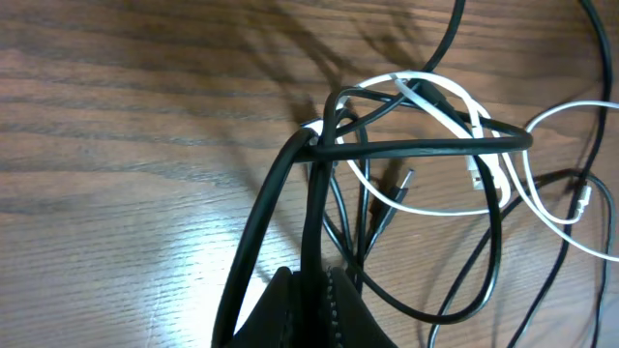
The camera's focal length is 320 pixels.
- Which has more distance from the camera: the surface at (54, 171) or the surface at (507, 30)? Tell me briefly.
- The surface at (507, 30) is further.
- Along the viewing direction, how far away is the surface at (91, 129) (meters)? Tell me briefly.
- Close to 0.140 meters.
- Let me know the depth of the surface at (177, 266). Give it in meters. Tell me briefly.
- Approximately 0.167 meters.
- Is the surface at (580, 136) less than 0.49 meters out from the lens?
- Yes.
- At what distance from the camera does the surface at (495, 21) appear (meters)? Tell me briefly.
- Roughly 0.202 meters.
